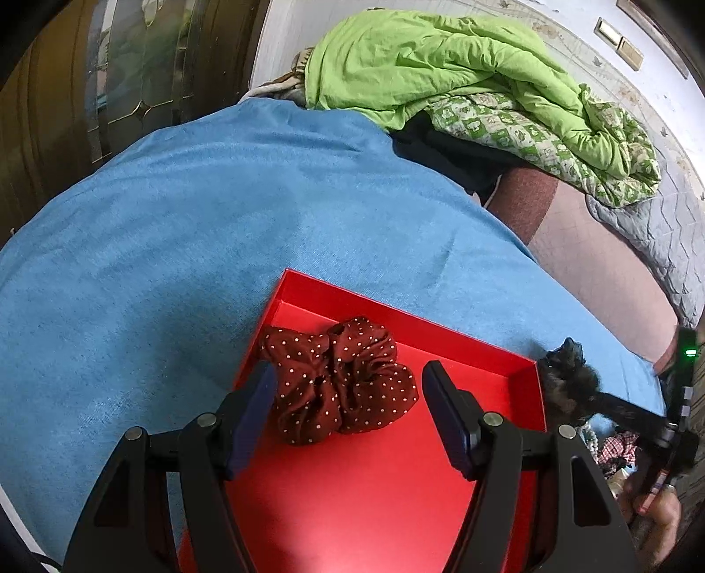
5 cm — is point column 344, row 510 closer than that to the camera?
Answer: no
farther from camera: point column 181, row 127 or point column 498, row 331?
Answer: point column 181, row 127
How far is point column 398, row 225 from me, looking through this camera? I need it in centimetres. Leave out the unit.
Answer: 31.0
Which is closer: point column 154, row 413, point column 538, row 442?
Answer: point column 538, row 442
